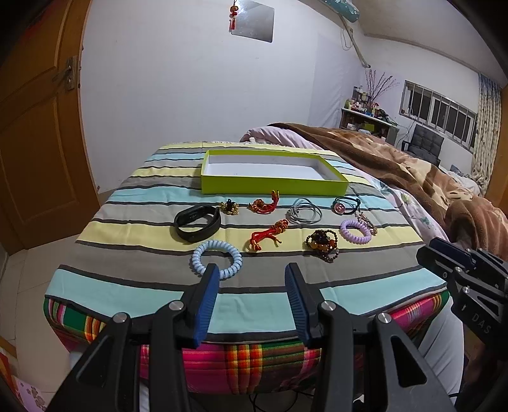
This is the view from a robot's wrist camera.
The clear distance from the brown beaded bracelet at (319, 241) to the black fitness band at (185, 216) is 113 mm.
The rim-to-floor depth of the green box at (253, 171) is 31 mm.
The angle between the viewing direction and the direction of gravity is 57 degrees.
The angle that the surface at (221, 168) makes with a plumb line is 89 degrees.
